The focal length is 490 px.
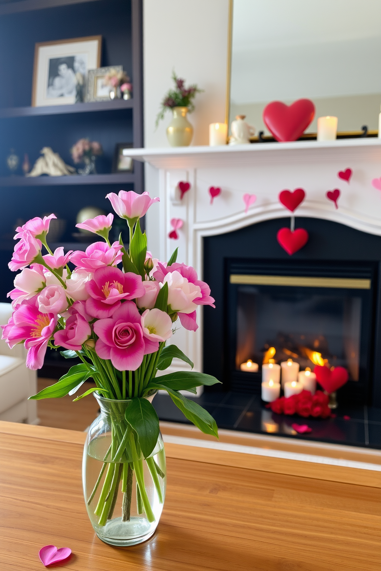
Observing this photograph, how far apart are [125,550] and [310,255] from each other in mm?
2026

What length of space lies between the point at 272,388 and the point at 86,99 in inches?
81.9

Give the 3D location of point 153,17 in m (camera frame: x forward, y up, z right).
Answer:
(2.69, 1.48, -0.20)

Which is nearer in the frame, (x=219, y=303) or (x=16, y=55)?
(x=219, y=303)

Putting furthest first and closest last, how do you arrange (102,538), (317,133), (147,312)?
(317,133)
(102,538)
(147,312)

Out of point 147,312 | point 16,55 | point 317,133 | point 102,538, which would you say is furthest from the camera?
point 16,55

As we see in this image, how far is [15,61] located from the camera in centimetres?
337

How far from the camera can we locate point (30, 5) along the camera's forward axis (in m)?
2.93

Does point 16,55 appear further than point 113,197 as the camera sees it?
Yes

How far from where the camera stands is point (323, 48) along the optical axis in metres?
2.48

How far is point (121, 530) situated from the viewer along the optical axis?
2.37 ft

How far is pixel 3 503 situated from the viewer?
2.77 ft

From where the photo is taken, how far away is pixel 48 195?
3.46 meters

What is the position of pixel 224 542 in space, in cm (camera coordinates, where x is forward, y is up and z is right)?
(75, -40, 5)

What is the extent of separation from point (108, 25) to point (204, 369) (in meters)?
2.26

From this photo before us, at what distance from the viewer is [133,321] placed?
24.0 inches

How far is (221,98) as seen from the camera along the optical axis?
8.68 ft

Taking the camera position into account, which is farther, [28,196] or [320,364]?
[28,196]

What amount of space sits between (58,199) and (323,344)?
2053mm

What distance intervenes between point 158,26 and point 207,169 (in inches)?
33.7

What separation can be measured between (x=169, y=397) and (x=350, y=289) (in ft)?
3.73

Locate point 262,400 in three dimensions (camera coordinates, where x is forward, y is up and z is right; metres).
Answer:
(2.68, -0.63, 0.40)

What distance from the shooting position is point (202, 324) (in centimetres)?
275
